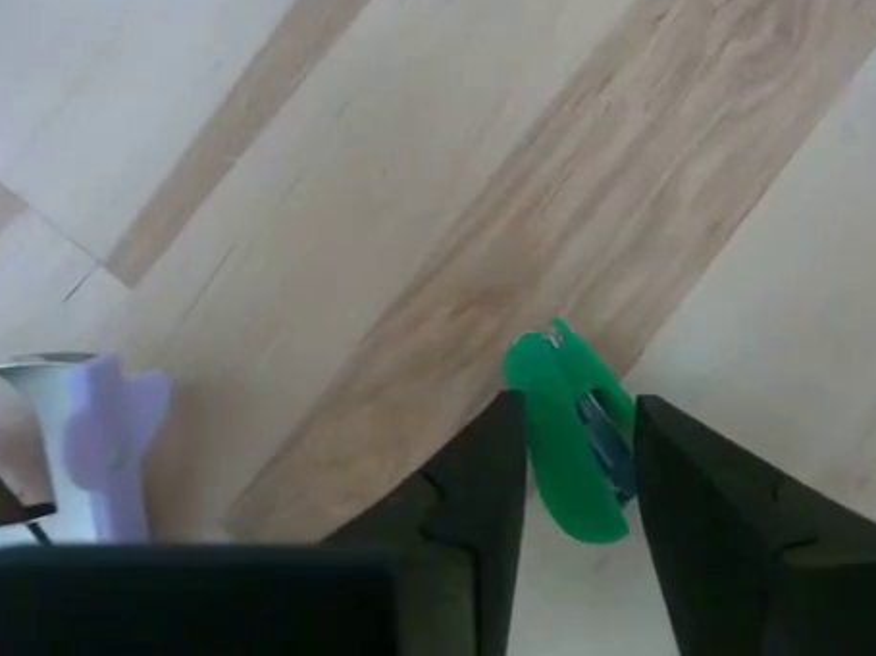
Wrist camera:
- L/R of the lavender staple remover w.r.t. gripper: left
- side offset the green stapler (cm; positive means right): -0.3
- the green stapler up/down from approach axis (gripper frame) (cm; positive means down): 0.4
